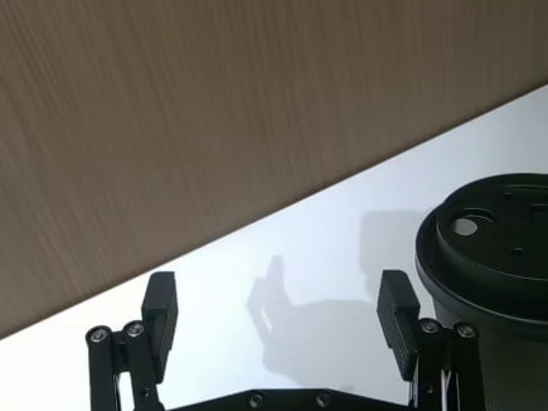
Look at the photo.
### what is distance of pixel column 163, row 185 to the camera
38.3 cm.

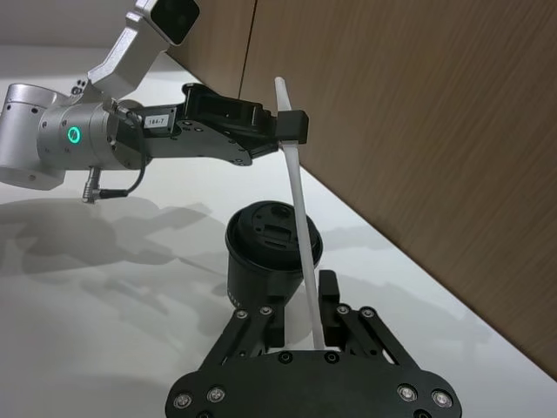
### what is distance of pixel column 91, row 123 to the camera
26.3 cm.

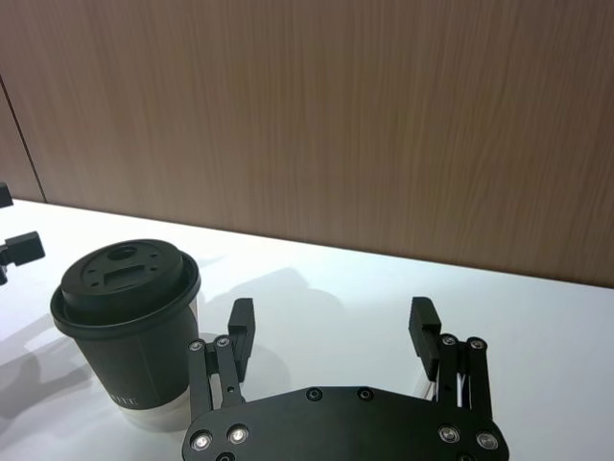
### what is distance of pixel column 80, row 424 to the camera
25.7 cm.

